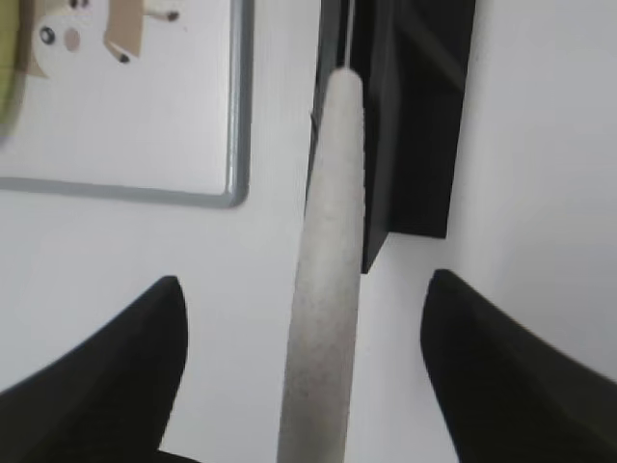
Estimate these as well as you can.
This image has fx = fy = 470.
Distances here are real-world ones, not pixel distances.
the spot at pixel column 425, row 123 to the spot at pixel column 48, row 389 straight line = 0.212 metres
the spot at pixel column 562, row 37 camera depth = 0.231 metres
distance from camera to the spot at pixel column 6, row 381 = 0.334 metres
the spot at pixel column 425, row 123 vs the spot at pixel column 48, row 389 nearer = the spot at pixel column 48, row 389
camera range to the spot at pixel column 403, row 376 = 0.270 metres
